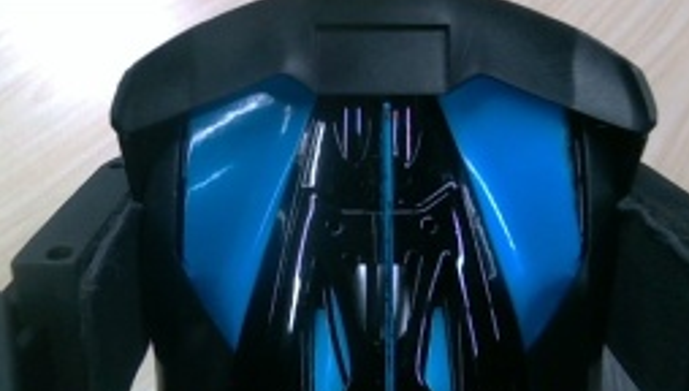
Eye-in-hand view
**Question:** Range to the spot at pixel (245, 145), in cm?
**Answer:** 7 centimetres

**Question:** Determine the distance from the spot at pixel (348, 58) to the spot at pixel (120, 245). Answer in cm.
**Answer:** 4 centimetres

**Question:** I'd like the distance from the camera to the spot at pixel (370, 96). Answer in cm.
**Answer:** 7 centimetres

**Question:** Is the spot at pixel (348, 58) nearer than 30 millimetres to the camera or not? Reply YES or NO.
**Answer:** NO

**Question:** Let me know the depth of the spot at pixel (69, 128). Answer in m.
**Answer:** 0.30 metres

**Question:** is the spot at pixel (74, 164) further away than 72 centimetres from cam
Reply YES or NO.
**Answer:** NO

